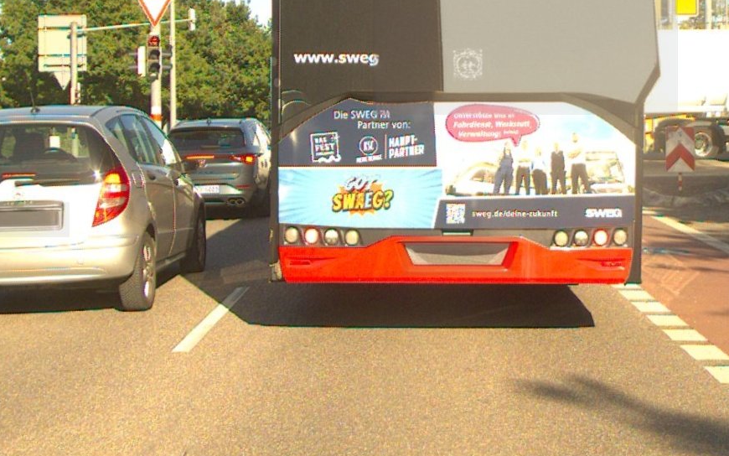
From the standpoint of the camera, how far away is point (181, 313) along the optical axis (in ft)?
35.3

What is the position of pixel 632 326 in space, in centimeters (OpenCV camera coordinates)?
(195, 69, 984)

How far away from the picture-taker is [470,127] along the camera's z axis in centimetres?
934

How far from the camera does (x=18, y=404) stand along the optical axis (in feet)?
24.7

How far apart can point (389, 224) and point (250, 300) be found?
8.32ft

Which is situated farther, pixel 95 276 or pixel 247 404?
pixel 95 276

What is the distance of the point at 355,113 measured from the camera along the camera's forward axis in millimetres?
9044

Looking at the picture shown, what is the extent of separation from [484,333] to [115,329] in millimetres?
2698

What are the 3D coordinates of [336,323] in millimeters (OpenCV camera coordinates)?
(-202, 661, 10055)

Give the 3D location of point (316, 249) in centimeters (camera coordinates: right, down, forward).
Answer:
(-32, 13, 913)

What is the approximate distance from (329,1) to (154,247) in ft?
9.86

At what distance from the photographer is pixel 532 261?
904 cm

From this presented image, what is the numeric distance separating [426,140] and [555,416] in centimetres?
257

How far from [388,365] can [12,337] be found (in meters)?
3.01

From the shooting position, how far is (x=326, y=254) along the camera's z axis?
9.13 m

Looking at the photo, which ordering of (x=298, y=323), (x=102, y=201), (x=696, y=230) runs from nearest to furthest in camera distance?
(x=298, y=323), (x=102, y=201), (x=696, y=230)

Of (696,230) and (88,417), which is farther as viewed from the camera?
(696,230)

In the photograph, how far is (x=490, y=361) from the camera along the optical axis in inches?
335

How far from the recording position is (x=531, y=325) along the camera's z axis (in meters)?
9.83

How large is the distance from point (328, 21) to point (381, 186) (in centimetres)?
111

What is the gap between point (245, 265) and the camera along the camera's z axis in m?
13.8

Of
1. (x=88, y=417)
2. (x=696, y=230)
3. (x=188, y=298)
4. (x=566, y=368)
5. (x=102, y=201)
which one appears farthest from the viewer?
(x=696, y=230)

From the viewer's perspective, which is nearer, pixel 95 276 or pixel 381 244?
pixel 381 244
